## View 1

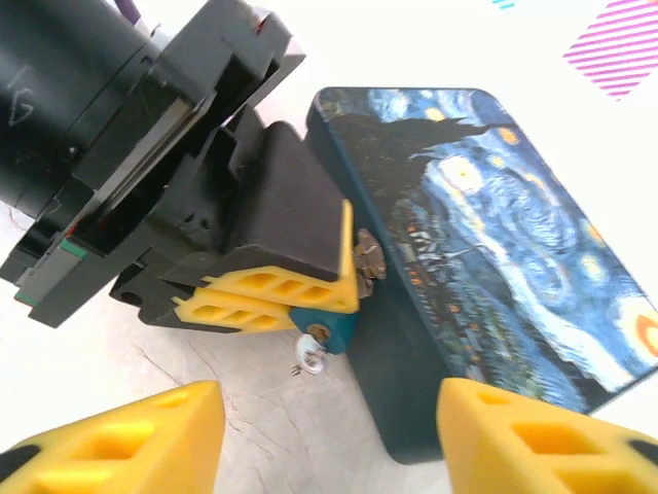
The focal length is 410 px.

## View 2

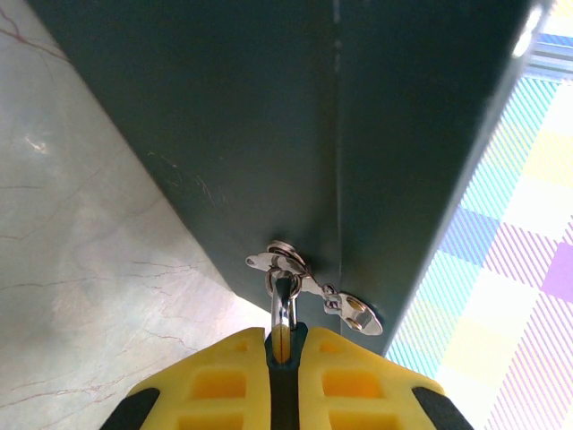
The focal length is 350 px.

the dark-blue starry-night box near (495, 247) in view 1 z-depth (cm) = 17.6
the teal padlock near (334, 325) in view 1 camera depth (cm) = 14.6
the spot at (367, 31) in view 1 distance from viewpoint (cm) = 37.5
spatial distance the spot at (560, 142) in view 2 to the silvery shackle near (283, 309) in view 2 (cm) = 70.7
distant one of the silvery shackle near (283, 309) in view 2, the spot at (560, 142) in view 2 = spot at (560, 142) in view 2
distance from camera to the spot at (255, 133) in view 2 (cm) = 6.4
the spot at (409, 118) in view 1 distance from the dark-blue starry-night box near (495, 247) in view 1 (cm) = 7.7
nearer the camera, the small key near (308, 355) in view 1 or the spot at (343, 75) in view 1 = small key near (308, 355) in view 1
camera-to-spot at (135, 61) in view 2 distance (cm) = 6.1
